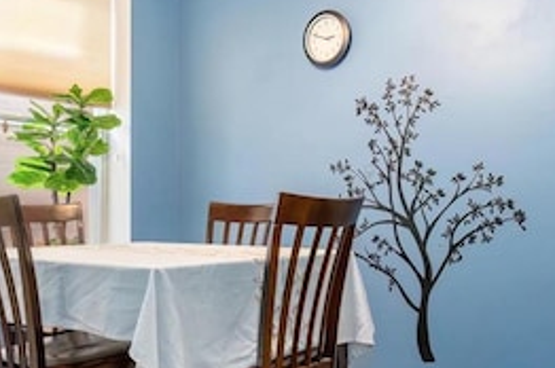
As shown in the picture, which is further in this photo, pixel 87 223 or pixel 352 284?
pixel 87 223

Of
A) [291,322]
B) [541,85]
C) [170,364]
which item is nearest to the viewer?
[170,364]

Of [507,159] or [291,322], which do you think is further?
[507,159]

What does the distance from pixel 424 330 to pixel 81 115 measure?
6.67 feet

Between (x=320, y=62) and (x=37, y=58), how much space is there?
1.55 m

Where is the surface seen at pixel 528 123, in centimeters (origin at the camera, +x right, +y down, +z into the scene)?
(111, -26, 282)

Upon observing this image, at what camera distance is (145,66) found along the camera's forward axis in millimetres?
4082

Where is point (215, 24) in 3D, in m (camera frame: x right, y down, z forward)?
(-0.38, -0.99, 4.11)

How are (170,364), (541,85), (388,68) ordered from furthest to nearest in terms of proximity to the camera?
(388,68), (541,85), (170,364)

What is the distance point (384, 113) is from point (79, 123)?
1.56m

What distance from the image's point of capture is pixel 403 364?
3.15 meters

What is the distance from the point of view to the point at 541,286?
2743mm

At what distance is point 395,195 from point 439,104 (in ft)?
1.62

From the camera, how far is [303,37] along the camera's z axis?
365 centimetres

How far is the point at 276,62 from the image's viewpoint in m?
3.78

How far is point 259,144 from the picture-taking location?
383 cm

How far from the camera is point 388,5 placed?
3303mm

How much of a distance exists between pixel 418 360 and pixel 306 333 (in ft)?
3.98

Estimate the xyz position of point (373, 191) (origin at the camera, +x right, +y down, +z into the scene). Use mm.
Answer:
(498, 42, 3299)

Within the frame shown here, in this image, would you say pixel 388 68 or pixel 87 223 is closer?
pixel 388 68

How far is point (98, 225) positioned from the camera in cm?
399

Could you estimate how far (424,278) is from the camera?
309 centimetres

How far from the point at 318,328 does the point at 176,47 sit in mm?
2650
